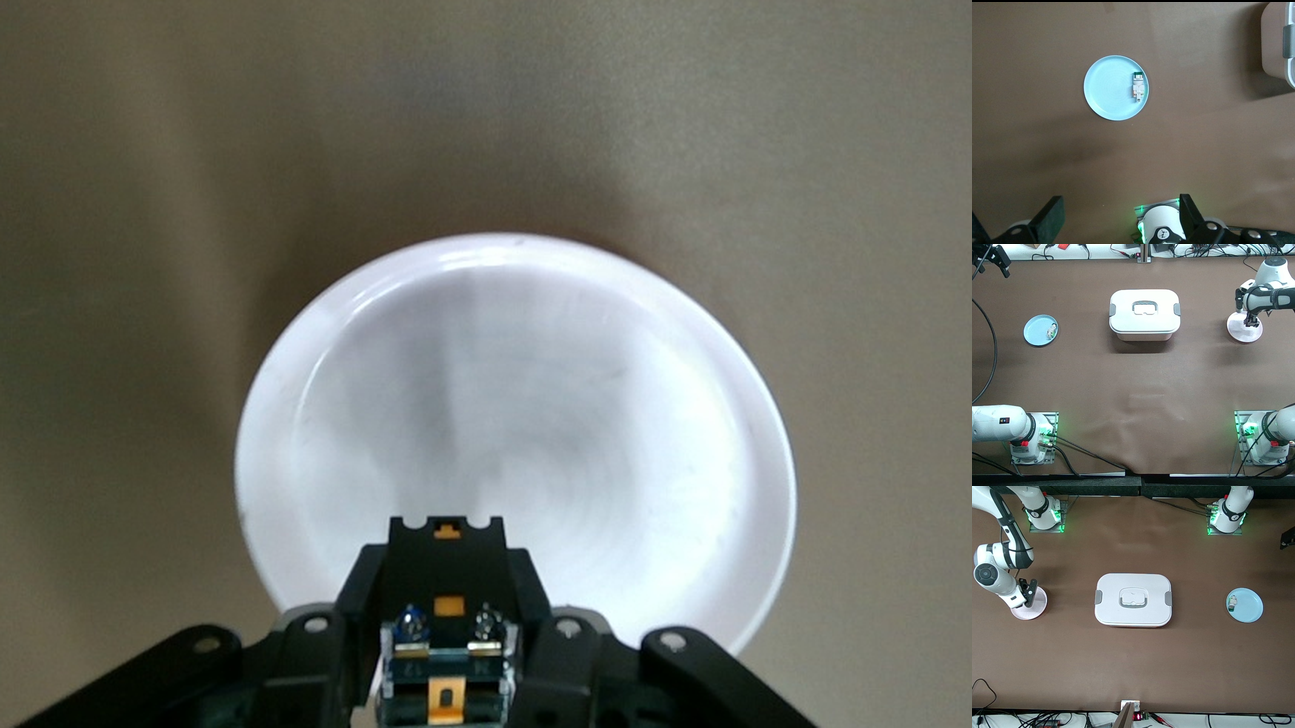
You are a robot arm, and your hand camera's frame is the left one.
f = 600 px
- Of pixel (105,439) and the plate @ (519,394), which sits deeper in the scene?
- It's pixel (105,439).
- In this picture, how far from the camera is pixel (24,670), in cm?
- That's 27.1 cm.
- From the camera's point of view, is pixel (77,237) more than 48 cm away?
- no
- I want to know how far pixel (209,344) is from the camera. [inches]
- That's 8.4 in.
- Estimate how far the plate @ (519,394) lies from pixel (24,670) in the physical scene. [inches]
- About 10.5 in, straight-line.
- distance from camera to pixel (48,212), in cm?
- Its depth is about 20.7 cm.
